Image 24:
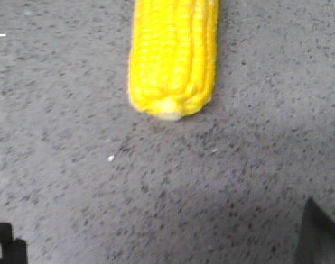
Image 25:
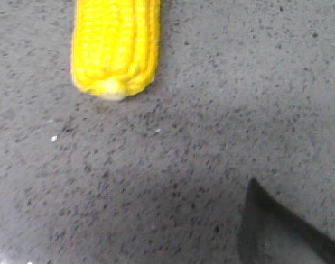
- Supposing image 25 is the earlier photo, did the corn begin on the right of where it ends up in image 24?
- no
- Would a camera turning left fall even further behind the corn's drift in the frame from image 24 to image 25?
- no
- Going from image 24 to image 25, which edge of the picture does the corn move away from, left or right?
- right
